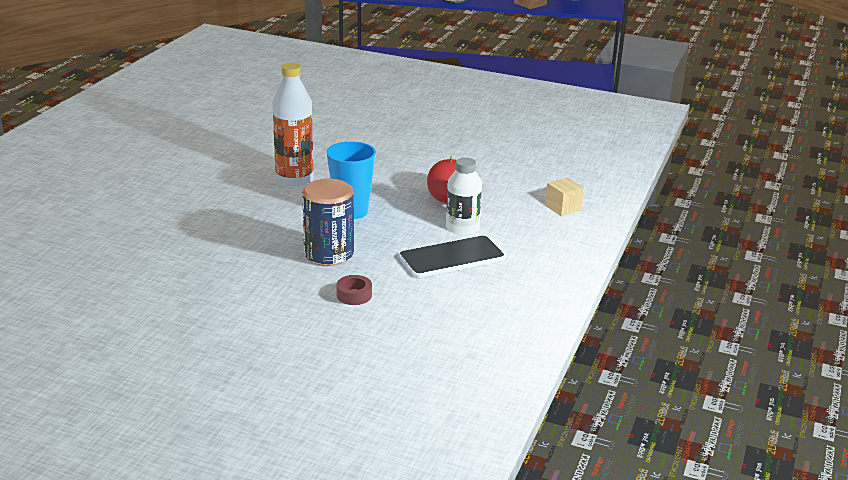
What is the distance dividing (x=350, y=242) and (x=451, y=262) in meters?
0.15

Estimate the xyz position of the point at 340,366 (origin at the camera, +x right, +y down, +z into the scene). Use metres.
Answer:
(-0.106, 0.161, 1.399)

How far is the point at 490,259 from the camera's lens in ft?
5.34

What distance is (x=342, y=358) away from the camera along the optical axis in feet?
4.64

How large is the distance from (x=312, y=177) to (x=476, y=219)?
316 mm

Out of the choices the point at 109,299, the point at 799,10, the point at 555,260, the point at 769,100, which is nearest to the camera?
the point at 109,299

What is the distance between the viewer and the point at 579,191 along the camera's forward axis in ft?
5.79

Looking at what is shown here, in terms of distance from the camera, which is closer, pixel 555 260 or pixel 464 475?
pixel 464 475

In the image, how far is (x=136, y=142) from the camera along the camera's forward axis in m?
1.96

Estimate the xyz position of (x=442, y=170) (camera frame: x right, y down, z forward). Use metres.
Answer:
(0.030, -0.111, 1.755)

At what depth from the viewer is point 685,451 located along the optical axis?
89.05 inches

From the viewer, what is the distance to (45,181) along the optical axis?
1.82 meters

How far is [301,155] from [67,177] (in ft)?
1.30

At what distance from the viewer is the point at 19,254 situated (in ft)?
5.30

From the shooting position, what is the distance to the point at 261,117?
81.60 inches

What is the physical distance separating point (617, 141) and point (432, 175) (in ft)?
1.44

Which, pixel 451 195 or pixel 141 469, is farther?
pixel 451 195
